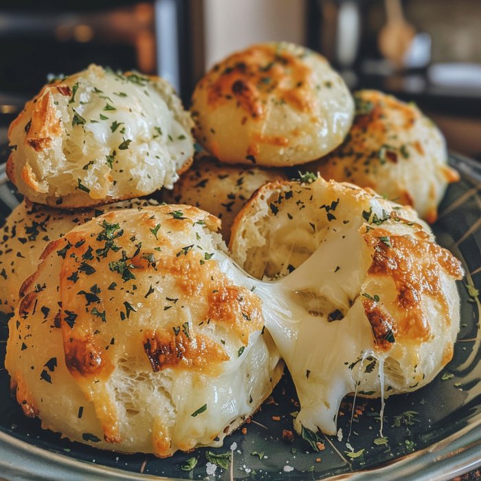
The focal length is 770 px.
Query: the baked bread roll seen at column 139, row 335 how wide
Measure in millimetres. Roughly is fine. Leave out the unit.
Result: 73
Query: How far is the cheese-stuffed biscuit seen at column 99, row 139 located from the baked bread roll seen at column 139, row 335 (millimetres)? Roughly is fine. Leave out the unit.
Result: 71
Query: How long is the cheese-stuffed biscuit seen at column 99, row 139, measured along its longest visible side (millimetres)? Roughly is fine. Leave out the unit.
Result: 60
